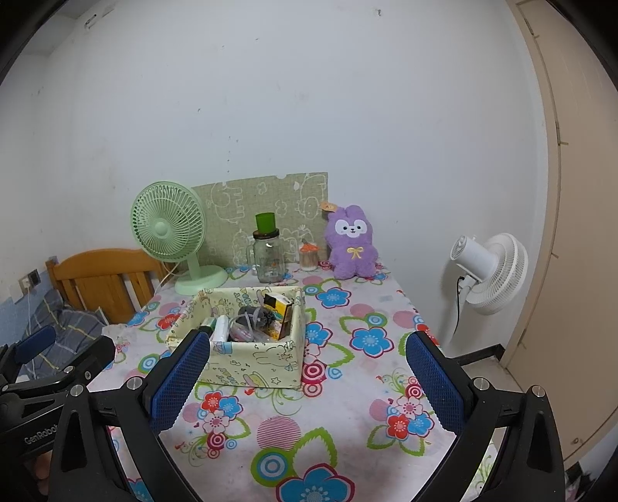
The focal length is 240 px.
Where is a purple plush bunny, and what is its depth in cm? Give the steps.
Pixel: (348, 234)
Edges: (330, 247), (372, 238)
Apparent span = √((372 - 330)² + (247 - 238)²) = 43 px
Physical span ≈ 11.9 cm
Depth = focal length × physical span / apparent span = 240 × 11.9 / 43 = 66.4 cm
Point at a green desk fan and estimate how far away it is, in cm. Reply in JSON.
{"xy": [168, 220], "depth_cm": 48.7}
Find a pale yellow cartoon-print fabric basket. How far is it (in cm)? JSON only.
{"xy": [235, 363], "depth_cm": 30.0}
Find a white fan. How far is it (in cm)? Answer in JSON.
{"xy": [496, 265], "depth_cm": 57.7}
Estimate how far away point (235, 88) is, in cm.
55.6
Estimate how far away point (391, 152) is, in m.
0.65
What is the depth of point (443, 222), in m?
0.74
